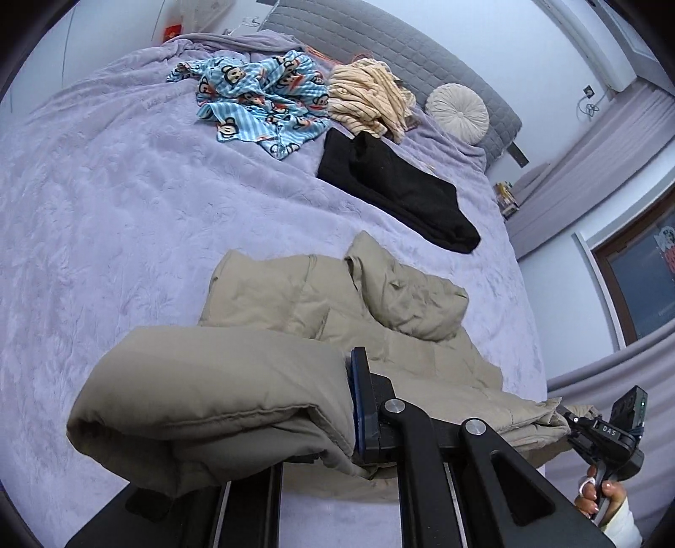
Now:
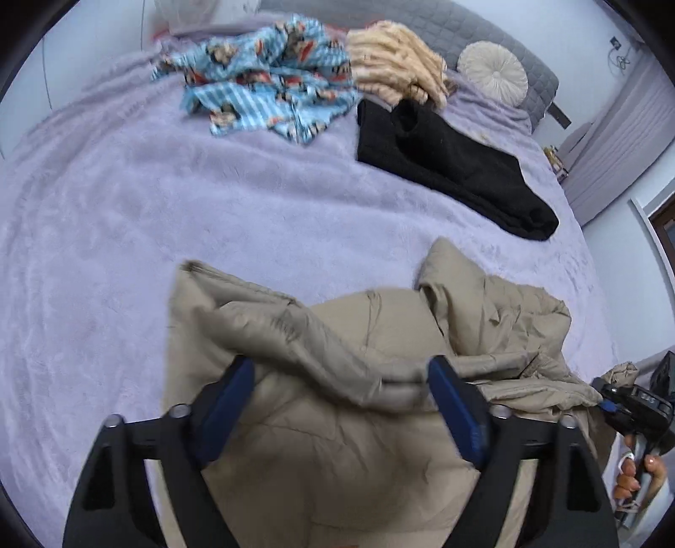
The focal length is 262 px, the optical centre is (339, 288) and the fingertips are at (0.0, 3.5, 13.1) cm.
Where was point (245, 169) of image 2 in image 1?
[239, 170]
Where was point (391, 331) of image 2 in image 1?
[320, 278]
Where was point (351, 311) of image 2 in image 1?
[296, 262]
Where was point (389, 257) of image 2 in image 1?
[327, 241]
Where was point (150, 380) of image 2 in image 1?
[159, 290]
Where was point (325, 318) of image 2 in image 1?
[280, 265]
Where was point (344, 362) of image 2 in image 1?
[288, 287]
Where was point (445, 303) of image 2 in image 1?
[359, 268]
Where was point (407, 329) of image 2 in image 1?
[331, 279]
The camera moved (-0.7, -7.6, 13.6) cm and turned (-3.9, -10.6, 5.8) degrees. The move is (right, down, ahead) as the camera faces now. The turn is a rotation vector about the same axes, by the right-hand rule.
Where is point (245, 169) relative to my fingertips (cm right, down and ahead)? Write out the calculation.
Match in image 1: (239, 170)
Lens distortion: too large to triangulate
Depth by eye ≈ 28.6 cm
Right of the camera ≈ -11.6 cm
Down from the camera ≈ -14.8 cm
From the fingertips = (right, down, depth) - fingertips = (-11.6, -14.8, 28.6) - (0.0, 3.5, 13.1) = (-11.6, -18.3, 15.5) cm
Between the fingers? no
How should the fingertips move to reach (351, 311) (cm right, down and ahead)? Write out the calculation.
Match in image 1: (296, 262)
Lens distortion: small
Corrected for the turn = (296, 262) rotated by (3.9, 10.6, -5.8) degrees = (341, 246)
Disparity in y = 246 - 311 = -65 px
Pixels from centre = 246 - 288 = -42 px
Depth = (focal length · move down - pixels from centre · move ahead) / disparity = (262 · (-7.6) - (-42) · 13.6) / (-65) = (-1991.2 - (-571.2)) / (-65) = -1420 / (-65) = 21.8 cm
Right of the camera = (x - centre x) · depth / focal length = (351 - 339) · 21.8 / 262 = 1.0 cm
Down from the camera = (y - centre y) · depth / focal length = (311 - 288) · 21.8 / 262 = 1.9 cm
From the fingertips = (right, down, depth) - fingertips = (1.0, 1.9, 21.8) - (0.0, 3.5, 13.1) = (1.0, -1.6, 8.7) cm
Between the fingers? no
